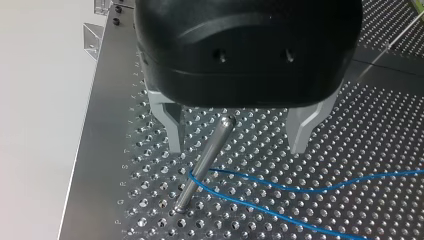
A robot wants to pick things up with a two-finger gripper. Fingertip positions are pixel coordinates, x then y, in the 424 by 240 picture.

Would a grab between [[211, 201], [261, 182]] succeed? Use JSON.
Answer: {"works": false, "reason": "misses"}

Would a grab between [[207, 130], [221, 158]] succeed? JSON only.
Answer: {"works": true}

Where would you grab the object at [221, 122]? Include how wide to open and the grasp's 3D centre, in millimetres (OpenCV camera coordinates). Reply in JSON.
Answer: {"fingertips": [[201, 144], [229, 142]], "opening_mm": 23, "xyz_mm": [0, 11, 230]}

